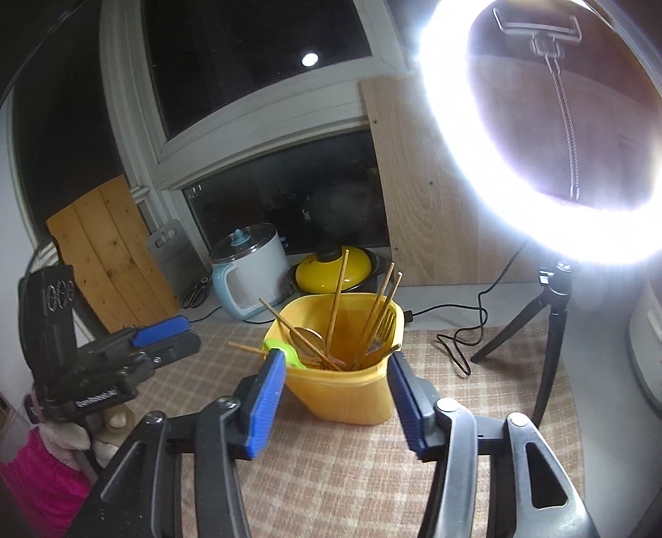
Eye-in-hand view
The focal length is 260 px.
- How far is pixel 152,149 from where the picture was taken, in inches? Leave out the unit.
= 20.4
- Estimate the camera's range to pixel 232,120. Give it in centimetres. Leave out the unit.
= 44.5
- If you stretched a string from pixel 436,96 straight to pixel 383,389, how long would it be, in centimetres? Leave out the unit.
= 44.5
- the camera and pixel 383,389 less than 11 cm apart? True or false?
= False.
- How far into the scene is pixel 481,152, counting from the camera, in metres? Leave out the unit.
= 0.337
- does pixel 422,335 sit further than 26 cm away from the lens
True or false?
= True.
